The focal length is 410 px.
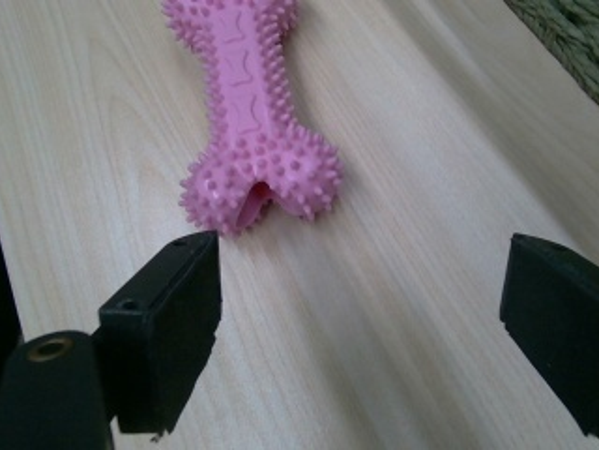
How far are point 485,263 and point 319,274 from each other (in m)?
0.060

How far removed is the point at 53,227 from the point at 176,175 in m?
0.058

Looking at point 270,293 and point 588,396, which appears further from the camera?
point 270,293

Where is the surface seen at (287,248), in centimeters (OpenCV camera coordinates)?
(-0.4, 0.9, 15.7)

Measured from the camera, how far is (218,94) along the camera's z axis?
0.151m

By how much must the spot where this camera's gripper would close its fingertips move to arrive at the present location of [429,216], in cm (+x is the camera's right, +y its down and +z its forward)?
(3.4, -1.0, 3.9)

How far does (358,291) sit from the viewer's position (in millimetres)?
147

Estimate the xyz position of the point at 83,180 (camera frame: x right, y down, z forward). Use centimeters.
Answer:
(-9.5, -1.9, 18.4)

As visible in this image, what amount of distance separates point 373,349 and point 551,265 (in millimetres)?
77

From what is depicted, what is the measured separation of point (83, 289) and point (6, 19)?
0.162 metres

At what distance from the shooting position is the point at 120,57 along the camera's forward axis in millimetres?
203

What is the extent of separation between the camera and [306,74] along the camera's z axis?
0.180 meters

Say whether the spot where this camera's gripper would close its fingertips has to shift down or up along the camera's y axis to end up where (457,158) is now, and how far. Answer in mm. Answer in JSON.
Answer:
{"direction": "up", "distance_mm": 32}

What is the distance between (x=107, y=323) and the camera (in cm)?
6.5

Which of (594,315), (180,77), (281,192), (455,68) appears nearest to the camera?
(594,315)

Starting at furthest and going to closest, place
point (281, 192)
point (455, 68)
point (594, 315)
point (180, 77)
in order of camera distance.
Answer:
point (180, 77)
point (455, 68)
point (281, 192)
point (594, 315)

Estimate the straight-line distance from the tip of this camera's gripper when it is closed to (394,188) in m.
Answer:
0.054

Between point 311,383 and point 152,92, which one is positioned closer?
point 311,383

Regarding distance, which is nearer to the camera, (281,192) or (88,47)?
(281,192)

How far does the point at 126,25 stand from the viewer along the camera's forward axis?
0.683 ft

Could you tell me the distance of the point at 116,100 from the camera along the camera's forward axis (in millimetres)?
195

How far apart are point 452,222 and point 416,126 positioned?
0.042m

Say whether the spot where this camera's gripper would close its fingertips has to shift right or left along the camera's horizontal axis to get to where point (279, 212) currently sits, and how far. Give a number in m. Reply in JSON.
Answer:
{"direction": "left", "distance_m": 0.022}

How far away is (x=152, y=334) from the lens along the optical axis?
0.066 metres

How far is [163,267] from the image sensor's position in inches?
3.15

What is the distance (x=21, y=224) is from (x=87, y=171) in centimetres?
3.6

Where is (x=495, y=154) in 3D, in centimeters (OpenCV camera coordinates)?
(7.6, -2.7, 15.3)
